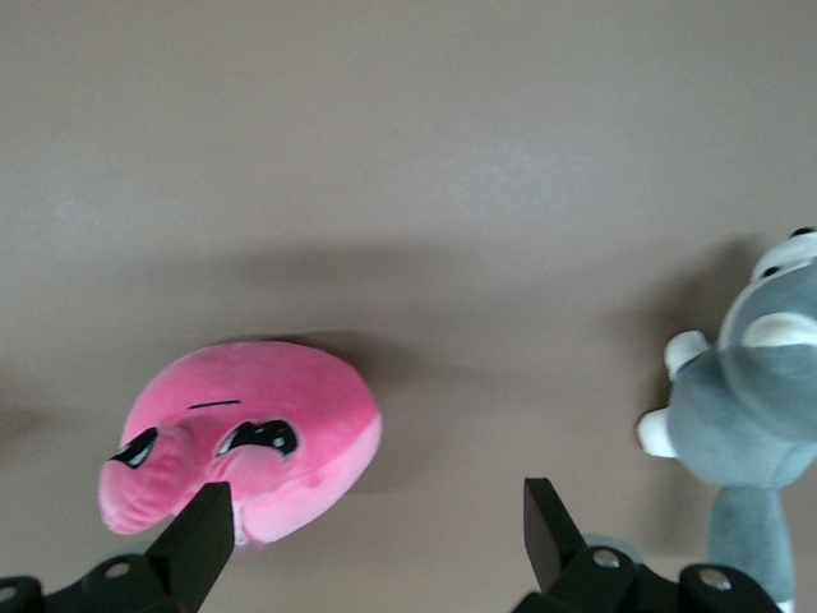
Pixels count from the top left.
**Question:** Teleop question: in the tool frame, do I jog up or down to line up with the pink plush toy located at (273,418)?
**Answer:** Down.

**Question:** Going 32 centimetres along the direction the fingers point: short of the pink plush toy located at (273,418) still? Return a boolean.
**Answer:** False

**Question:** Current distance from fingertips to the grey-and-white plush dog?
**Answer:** 29 centimetres.

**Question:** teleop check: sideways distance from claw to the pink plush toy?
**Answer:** 7 centimetres to the left.

